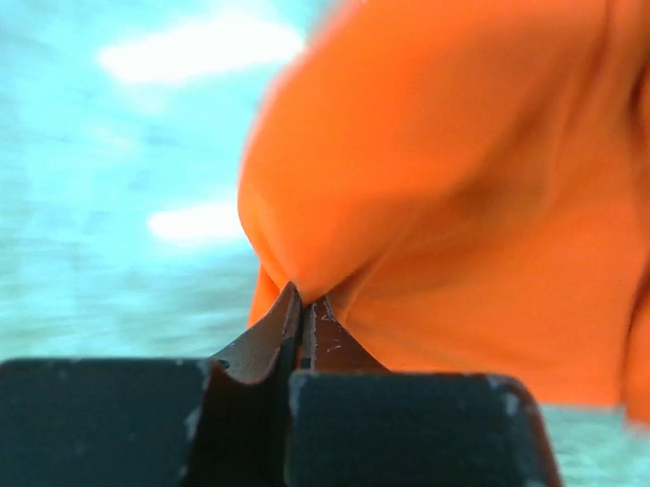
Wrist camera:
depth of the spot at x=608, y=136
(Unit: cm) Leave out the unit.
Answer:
16.3
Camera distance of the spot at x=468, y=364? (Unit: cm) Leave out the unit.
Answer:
19.9
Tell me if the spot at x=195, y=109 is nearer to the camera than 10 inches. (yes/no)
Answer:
Yes.
